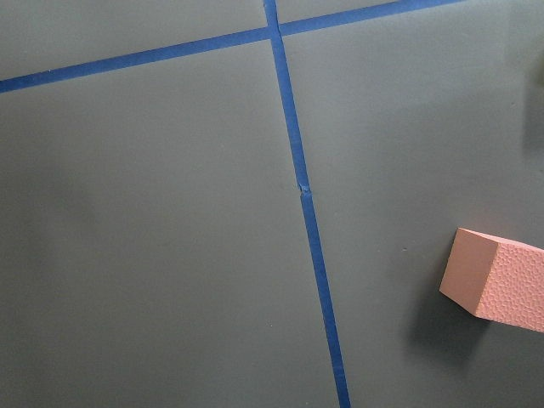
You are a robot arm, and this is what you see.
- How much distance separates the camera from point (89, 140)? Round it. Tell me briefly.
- 33 cm.
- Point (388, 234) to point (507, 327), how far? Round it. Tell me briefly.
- Somewhere around 14 cm.
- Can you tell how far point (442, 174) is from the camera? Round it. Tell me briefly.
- About 34 cm.
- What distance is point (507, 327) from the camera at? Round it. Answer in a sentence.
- The depth is 36 cm.
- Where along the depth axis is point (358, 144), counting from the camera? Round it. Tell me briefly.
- Close to 34 cm.
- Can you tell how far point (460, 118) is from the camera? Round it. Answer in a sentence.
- The camera is 34 cm from point (460, 118).
